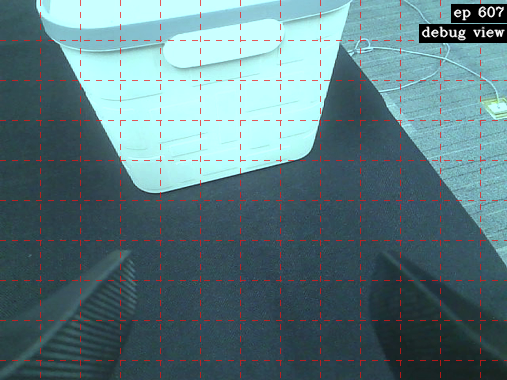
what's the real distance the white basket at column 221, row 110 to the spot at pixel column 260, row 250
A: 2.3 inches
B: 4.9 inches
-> B
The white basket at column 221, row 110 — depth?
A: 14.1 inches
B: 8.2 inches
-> A
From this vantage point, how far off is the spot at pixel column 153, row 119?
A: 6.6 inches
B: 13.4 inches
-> B
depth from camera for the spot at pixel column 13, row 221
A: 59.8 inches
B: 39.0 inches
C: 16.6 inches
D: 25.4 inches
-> C
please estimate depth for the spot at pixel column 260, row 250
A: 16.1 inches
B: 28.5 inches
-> A
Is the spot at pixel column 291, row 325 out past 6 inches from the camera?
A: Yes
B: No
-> A
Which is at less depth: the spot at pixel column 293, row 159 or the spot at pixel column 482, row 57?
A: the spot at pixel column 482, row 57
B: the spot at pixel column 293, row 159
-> B
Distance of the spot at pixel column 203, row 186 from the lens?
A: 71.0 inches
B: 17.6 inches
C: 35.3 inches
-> B
